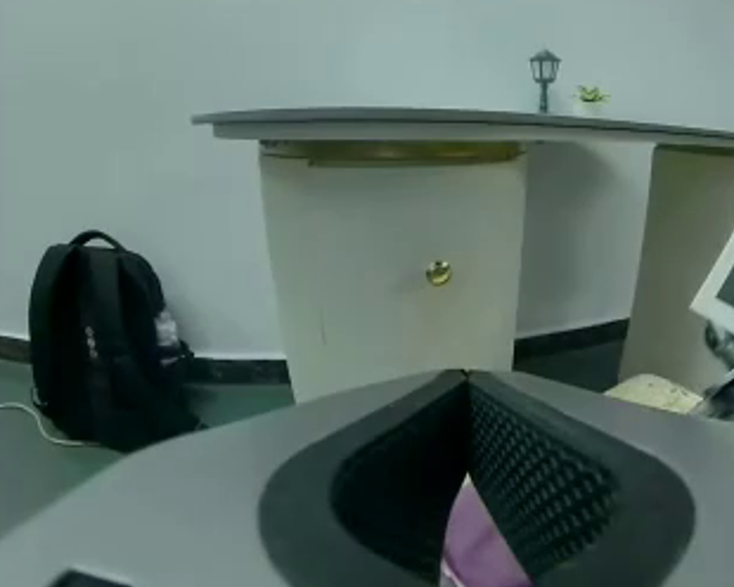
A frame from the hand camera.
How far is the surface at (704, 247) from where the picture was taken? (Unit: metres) Maybe 0.521 metres.
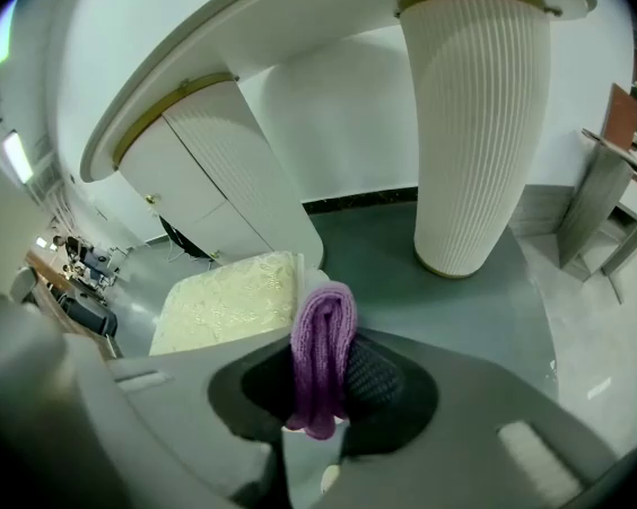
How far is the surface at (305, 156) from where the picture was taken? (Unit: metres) Maybe 0.694 metres.
